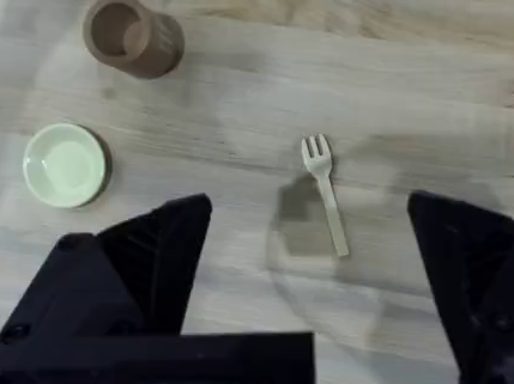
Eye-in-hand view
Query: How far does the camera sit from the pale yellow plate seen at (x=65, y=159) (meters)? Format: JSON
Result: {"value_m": 0.415}
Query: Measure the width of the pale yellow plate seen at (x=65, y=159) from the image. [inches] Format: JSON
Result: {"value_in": 3.2}
